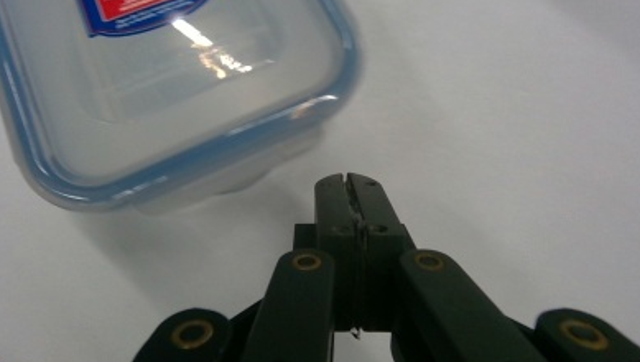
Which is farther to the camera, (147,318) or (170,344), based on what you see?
(147,318)

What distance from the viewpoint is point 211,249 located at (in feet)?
0.477

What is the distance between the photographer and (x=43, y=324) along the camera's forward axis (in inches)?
5.30

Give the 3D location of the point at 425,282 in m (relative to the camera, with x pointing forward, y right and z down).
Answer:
(0.066, 0.019, 0.019)

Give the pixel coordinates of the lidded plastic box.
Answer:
(157, 86)

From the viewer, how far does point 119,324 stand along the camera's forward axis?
0.136m

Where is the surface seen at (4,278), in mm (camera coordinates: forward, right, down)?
(138, -124, 39)

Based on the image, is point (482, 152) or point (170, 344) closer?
point (170, 344)

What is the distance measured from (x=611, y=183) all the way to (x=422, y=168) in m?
0.086

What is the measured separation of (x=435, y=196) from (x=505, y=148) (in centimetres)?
4.1

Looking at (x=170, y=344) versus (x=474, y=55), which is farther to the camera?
(x=474, y=55)

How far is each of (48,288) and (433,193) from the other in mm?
161

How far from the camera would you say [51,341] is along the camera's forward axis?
0.134 metres

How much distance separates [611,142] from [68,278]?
0.794 ft

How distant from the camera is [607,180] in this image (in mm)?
161

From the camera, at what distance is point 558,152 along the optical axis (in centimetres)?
16.3

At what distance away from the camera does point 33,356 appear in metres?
0.132

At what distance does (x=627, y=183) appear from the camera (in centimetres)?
16.1
